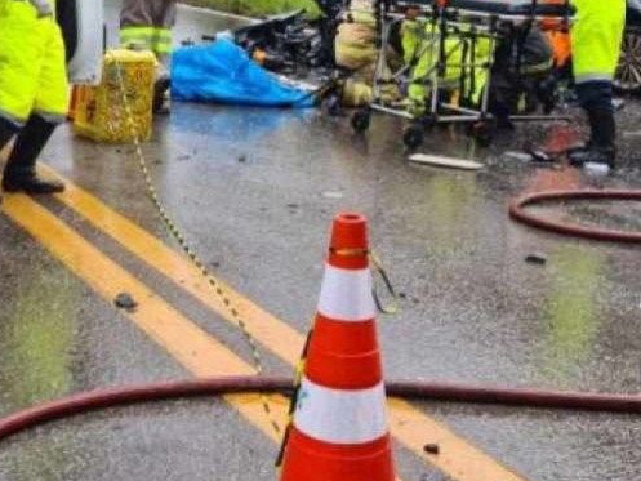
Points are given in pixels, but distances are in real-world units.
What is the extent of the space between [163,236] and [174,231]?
0.09m

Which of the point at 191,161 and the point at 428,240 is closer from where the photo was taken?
the point at 428,240

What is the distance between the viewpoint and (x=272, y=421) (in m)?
3.47

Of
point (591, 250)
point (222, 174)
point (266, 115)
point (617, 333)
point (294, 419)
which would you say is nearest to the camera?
point (294, 419)

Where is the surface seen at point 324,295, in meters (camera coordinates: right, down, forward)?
(0.01, 0.12, 2.66)

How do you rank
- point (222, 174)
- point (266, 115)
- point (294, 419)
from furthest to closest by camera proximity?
point (266, 115)
point (222, 174)
point (294, 419)

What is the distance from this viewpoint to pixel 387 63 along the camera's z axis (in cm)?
933

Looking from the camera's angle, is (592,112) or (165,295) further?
(592,112)

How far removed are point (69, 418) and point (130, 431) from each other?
193mm

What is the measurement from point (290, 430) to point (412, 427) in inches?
34.1

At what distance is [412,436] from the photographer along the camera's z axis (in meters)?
3.44

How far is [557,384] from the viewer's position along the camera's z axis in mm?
3956

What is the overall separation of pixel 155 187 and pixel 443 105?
289 cm

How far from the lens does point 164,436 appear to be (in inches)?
131

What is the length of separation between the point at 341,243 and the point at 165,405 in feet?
3.67

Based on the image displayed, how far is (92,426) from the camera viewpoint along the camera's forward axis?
3.37 meters

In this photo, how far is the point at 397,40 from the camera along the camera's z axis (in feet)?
30.6

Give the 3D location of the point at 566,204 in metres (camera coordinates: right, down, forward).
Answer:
(1.35, -0.20, 6.76)

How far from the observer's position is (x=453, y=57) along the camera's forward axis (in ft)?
28.0

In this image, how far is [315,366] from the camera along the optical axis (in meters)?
2.66

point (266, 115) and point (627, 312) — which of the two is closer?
point (627, 312)

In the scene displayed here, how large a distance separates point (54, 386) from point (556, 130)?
251 inches

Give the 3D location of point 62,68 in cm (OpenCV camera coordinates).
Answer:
(-127, -85, 587)
